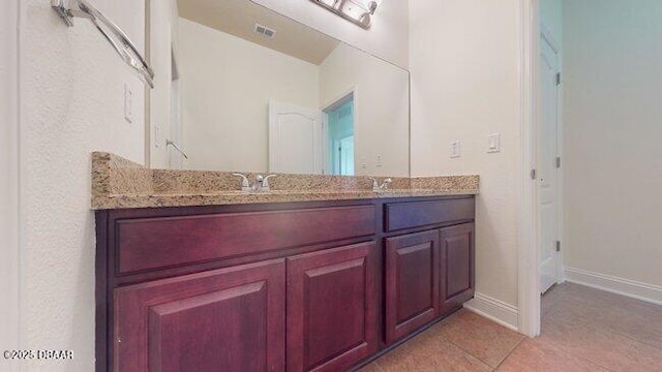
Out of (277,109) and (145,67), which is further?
(277,109)

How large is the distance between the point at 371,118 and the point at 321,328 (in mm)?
1507

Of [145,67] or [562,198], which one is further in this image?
[562,198]

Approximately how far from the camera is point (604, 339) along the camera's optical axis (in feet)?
4.80

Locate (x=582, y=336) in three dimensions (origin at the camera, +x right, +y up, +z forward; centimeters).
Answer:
(139, -83, 149)

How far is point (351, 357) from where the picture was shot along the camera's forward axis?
1104 millimetres

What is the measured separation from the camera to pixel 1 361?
36 cm

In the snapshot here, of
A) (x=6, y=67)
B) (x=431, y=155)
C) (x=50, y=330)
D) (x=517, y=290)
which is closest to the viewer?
(x=6, y=67)

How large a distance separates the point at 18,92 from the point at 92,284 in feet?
1.51

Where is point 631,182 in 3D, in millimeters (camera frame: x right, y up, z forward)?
(2302, 28, 2076)

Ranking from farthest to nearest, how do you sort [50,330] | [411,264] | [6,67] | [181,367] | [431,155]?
[431,155] → [411,264] → [181,367] → [50,330] → [6,67]

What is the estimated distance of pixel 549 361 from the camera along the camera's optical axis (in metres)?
1.29

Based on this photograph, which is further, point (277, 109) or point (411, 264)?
point (277, 109)

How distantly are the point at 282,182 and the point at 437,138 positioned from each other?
1.21 m

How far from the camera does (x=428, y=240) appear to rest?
1429 millimetres

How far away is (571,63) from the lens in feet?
7.79

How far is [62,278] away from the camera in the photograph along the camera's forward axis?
0.54m

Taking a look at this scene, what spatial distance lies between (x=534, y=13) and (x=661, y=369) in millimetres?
1880

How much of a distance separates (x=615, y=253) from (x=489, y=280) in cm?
131

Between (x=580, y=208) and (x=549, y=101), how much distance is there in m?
0.95

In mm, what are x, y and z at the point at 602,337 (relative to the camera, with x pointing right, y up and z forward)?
(1485, -829, 1482)

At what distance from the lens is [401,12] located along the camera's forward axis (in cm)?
221

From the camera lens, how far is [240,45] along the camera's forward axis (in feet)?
4.89
